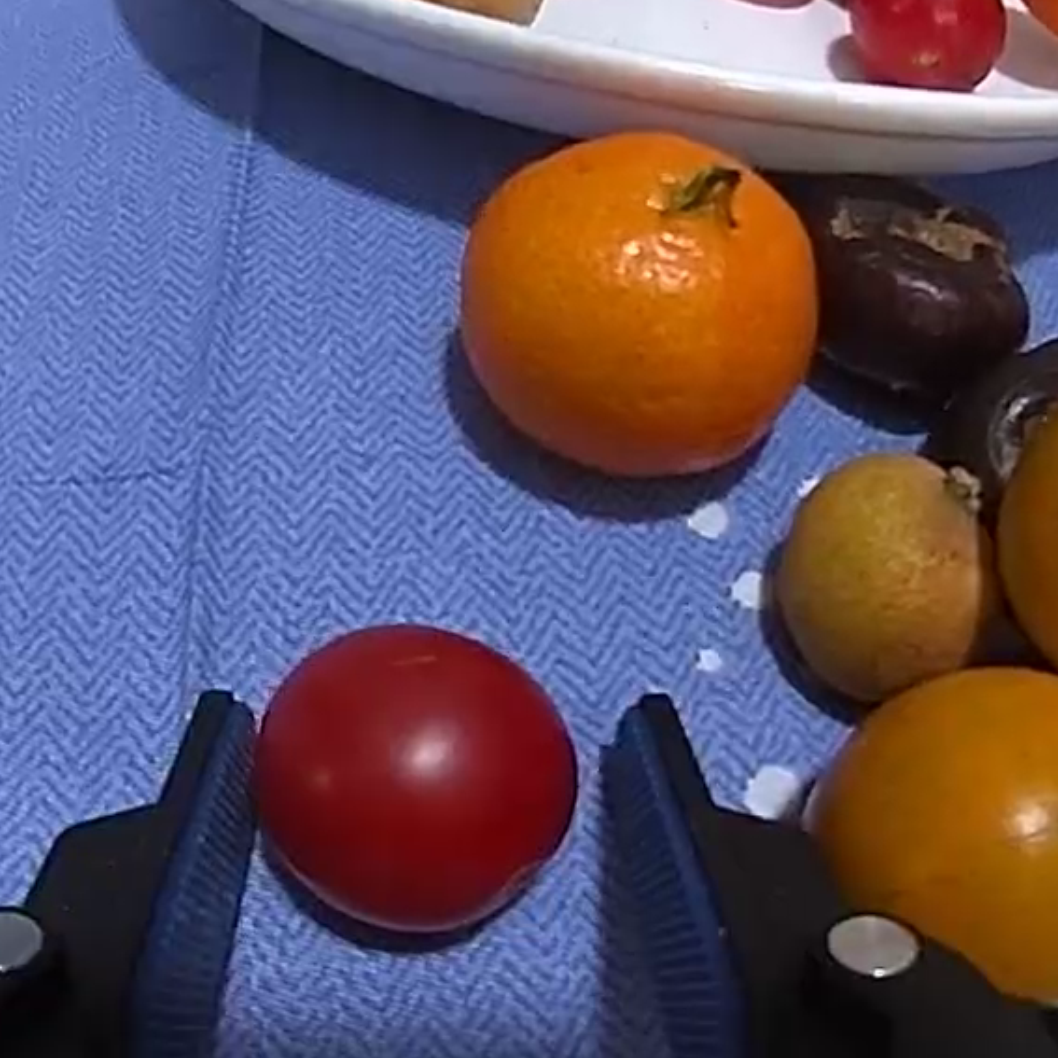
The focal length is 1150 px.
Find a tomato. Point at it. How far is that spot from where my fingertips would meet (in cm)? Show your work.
Where the fingertips would meet: pixel (430, 746), depth: about 13.1 cm
Tomato: pixel (415, 807), depth: about 10.0 cm
Forward = object depth - fingertip depth = 10.0 - 13.1 = -3.1 cm
Right of the fingertips: about -0.1 cm
Down from the fingertips: about -0.3 cm
Total distance = sqrt(forward^2 + right^2 + down^2) = sqrt((-3.1)^2 + (-0.1)^2 + (-0.3)^2) = 3.1 cm
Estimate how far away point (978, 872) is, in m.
0.09
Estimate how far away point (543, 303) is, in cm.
13.2
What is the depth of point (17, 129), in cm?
19.9
